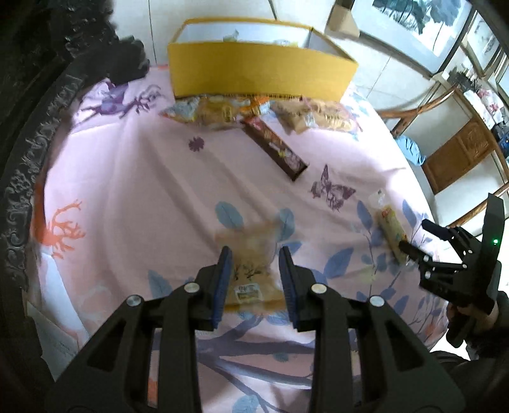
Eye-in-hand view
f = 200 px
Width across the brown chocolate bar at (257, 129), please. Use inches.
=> 1.2 in or so.
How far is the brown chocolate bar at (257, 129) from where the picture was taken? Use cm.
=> Roughly 26.8 cm.
